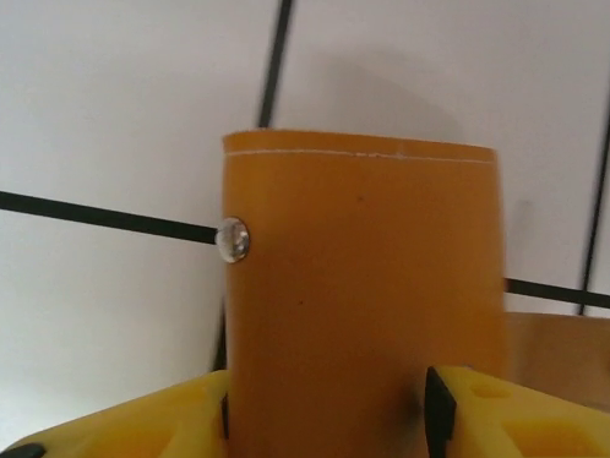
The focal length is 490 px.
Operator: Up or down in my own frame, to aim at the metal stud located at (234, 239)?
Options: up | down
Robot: up
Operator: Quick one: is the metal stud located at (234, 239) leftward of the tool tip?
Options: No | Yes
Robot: Yes
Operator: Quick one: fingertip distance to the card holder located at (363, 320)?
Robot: 16 mm
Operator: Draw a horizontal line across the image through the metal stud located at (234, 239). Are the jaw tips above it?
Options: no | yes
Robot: no
